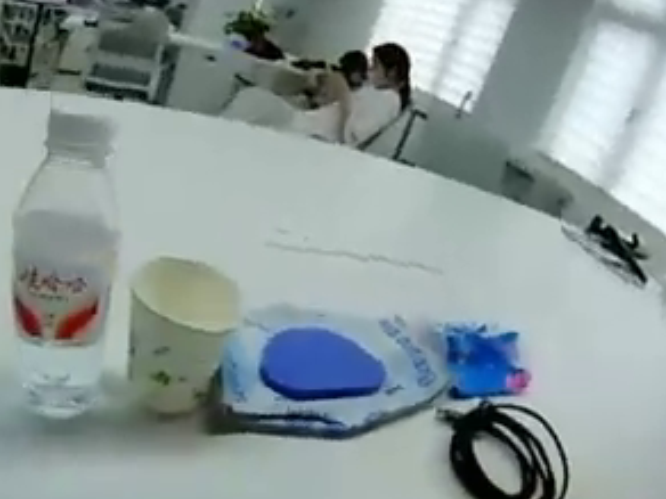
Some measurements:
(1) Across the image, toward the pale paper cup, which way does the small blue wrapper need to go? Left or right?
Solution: left
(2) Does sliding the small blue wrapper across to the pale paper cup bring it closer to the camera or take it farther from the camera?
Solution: closer
